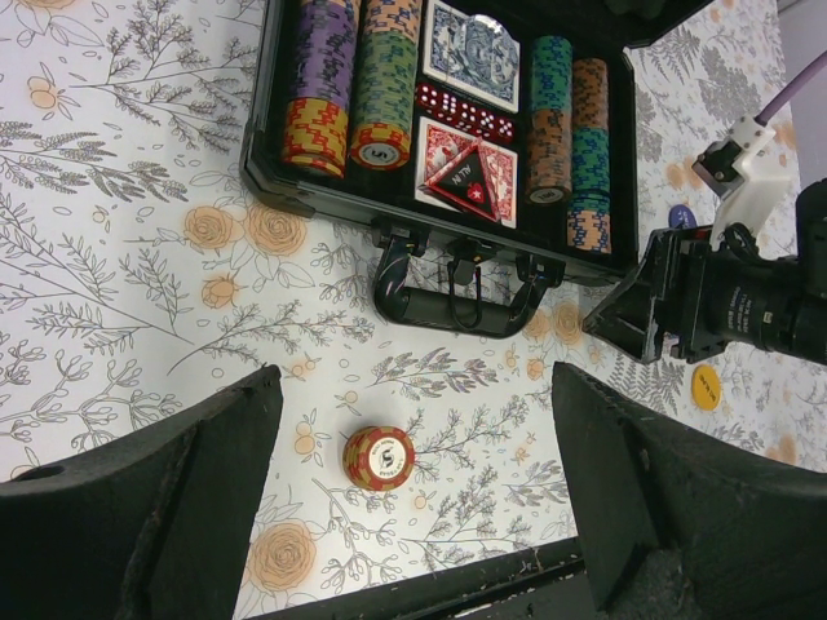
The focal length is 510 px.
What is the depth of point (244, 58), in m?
0.327
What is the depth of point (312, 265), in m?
0.333
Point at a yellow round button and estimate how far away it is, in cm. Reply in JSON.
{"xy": [704, 377], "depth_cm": 53.9}
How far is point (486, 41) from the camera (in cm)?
39.8
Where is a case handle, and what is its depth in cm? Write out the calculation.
Position in the image: (403, 304)
Edges: (457, 330), (471, 252)
Span in pixels = √((471 - 457)² + (330 - 252)²) = 79 px
Physical span ≈ 5.6 cm
Depth = focal length · physical span / span in pixels = 510 · 5.6 / 79 = 36.2 cm
